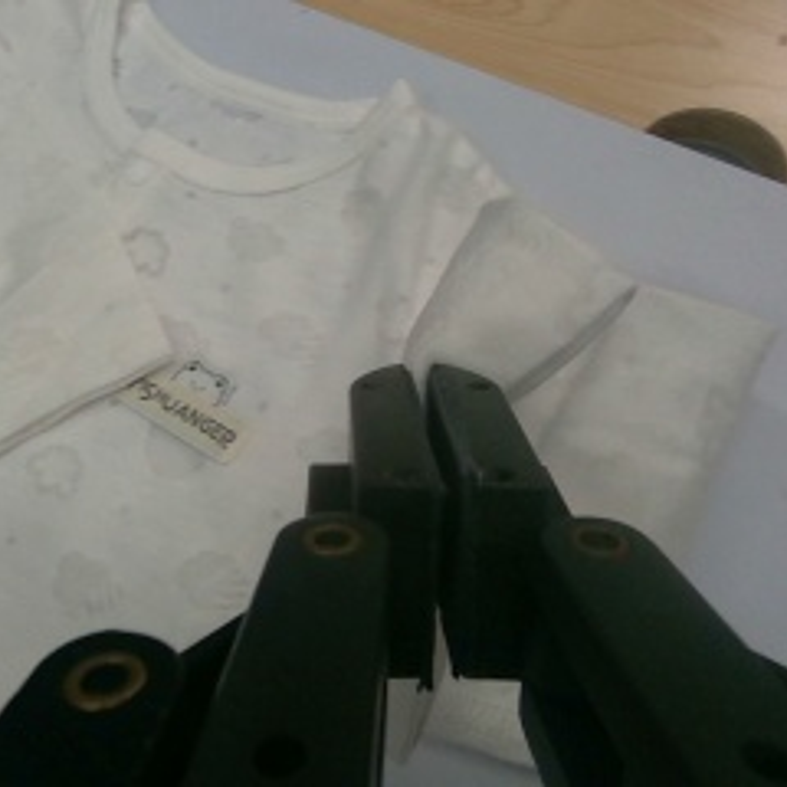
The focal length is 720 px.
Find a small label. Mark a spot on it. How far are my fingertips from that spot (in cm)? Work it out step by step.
Where the fingertips would meet: at (409, 434), depth ≈ 11.2 cm
Small label: at (178, 398), depth ≈ 19.6 cm
Ahead = object depth - fingertip depth = 19.6 - 11.2 = 8.4 cm
Right of the fingertips ≈ -5.6 cm
Down from the fingertips ≈ -0.5 cm
Total distance = sqrt(ahead^2 + right^2 + down^2) = sqrt(8.4^2 + (-5.6)^2 + (-0.5)^2) = 10.1 cm
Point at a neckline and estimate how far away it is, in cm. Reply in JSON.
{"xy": [362, 116], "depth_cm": 23.0}
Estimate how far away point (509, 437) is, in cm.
8.7
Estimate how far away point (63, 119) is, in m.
0.241
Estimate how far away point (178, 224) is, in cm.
21.7
